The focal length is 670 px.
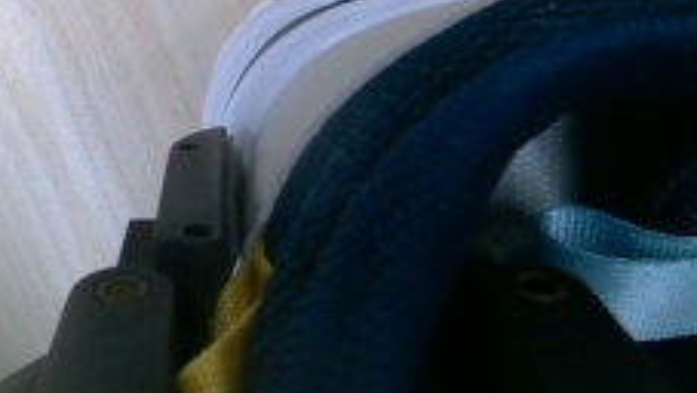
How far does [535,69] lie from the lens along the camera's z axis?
0.076 metres

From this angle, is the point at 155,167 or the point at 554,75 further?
the point at 155,167

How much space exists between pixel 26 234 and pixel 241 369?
107 millimetres

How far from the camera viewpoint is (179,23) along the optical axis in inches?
5.40

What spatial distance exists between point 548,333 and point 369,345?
0.056 feet

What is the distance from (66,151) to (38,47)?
25 millimetres

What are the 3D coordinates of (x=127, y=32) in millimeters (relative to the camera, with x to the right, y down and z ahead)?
(-48, -36, 138)

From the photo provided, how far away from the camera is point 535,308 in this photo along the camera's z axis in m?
0.074

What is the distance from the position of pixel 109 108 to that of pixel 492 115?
9.7 cm

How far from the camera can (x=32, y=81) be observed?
0.141m

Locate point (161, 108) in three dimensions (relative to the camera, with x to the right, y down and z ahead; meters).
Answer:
(-0.041, -0.019, 0.143)

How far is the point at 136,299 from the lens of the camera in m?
0.070

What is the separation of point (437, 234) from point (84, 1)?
0.335 ft

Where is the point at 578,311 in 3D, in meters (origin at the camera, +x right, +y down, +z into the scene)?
(0.023, 0.012, 0.075)

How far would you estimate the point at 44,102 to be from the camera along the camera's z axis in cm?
14.2

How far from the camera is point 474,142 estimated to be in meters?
0.074

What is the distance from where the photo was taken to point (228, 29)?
0.138m

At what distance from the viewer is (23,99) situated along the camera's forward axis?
0.142m
